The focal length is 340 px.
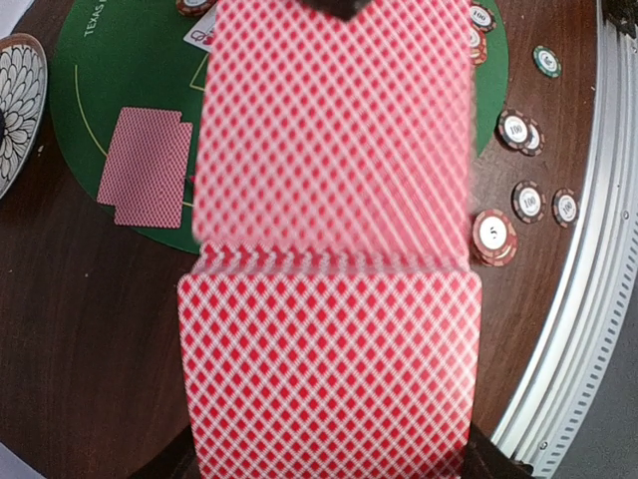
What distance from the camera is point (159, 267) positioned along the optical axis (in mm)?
249

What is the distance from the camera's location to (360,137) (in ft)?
0.213

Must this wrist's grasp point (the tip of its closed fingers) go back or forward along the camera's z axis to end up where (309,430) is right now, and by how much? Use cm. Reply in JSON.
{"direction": "back", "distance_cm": 3.2}

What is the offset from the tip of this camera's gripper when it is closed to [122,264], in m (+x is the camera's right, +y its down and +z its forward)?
(-0.174, -0.040, 0.154)

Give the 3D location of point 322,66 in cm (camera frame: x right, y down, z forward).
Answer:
(-0.1, -3.8, 6.3)

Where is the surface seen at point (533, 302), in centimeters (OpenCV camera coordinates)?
(19.5, 5.0, 27.4)

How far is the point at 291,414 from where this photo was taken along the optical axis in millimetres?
61

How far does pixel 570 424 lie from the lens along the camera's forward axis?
0.276 meters

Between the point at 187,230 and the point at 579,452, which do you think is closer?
the point at 187,230

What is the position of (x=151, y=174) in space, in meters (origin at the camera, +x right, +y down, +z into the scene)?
(-0.146, -0.062, 0.246)

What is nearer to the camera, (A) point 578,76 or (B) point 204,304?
(B) point 204,304

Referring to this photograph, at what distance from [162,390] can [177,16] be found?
345mm

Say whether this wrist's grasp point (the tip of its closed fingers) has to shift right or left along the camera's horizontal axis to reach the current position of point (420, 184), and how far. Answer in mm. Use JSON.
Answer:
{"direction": "right", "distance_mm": 18}

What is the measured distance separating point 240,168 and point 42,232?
308 millimetres

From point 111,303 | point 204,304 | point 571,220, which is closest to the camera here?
point 204,304

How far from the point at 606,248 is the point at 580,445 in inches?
9.32

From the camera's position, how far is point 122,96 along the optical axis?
0.800 ft

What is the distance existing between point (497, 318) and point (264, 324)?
27.1 cm

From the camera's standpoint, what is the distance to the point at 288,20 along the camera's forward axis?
0.201 feet

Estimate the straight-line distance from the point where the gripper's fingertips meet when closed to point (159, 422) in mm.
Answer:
240

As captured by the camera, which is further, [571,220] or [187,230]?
[571,220]

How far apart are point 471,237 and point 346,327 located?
8.83 inches

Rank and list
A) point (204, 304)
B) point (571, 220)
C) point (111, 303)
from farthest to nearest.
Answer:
point (571, 220), point (111, 303), point (204, 304)

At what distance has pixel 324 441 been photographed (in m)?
0.062

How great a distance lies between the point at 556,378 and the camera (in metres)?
0.275

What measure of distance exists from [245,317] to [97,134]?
0.948 ft

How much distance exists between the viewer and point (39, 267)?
0.785ft
